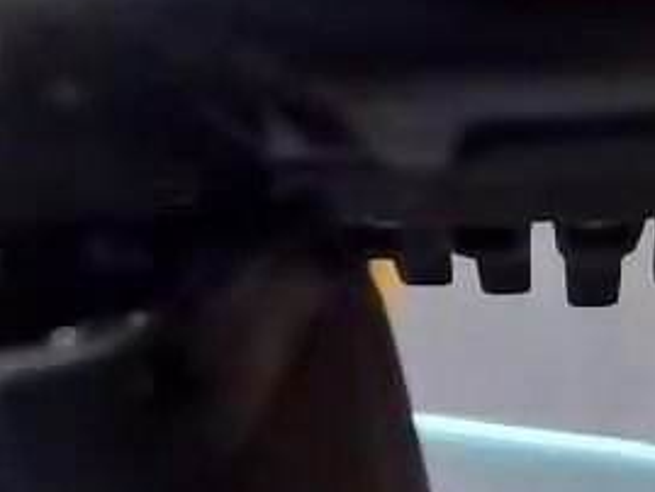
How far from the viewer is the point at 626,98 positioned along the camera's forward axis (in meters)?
0.054

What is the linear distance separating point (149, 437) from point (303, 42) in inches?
1.35

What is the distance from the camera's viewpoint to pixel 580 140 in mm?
56

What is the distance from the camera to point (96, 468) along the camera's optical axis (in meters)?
0.044

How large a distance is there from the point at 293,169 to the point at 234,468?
0.90 inches

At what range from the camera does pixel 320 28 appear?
0.068m

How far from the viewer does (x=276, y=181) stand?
5.8 cm

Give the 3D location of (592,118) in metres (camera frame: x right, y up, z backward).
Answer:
(0.020, 0.010, -0.055)

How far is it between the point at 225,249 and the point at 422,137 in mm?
19

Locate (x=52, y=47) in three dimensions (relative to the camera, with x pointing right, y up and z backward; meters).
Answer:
(-0.020, 0.015, -0.064)

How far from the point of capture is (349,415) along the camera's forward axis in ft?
0.177

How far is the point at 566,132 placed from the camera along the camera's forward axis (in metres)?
0.056

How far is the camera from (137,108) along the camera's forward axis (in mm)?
60

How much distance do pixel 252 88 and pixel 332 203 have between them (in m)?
0.010

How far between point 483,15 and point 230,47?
20mm

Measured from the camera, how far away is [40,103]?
64 mm

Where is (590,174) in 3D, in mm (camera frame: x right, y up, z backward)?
(21, 6, -57)
